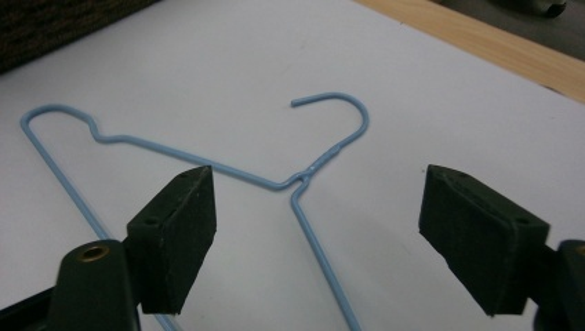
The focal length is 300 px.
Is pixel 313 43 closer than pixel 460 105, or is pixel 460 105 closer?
pixel 460 105

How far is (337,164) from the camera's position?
0.684ft

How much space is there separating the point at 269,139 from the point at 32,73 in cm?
22.5

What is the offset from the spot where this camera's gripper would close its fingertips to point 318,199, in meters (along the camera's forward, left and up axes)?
(0.082, -0.008, -0.016)

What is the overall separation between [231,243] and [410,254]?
0.346 ft

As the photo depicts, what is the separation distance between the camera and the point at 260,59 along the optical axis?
0.888ft

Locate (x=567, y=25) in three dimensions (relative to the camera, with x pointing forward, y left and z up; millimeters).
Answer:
(1283, -1182, 599)

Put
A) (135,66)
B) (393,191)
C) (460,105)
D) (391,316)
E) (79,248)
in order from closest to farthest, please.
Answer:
(79,248) → (391,316) → (393,191) → (460,105) → (135,66)

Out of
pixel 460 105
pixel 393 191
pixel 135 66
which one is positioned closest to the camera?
pixel 393 191

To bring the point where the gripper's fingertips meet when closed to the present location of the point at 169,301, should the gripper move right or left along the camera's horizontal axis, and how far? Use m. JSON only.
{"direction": "left", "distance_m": 0.037}

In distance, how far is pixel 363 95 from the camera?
0.245 meters

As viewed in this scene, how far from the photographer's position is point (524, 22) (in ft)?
4.269

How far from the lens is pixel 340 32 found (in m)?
0.292

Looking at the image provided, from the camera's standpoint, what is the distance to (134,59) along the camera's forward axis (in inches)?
10.70

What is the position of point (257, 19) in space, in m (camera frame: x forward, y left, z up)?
(0.305, 0.035, 0.148)

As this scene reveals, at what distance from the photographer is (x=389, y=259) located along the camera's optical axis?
0.173 meters

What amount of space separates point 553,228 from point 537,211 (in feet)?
0.040

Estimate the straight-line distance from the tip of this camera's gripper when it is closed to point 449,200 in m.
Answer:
0.045

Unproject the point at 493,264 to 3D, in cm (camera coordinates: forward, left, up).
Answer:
(7.1, -4.8, -2.4)

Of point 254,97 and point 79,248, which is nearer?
point 79,248

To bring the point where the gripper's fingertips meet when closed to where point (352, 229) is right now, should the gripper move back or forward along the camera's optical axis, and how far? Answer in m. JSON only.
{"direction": "forward", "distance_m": 0.070}

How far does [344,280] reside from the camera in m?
0.167

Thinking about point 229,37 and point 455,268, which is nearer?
point 455,268

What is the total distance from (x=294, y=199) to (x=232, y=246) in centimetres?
4.8

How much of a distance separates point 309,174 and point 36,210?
0.178m

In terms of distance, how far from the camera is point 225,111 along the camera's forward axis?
0.237 meters
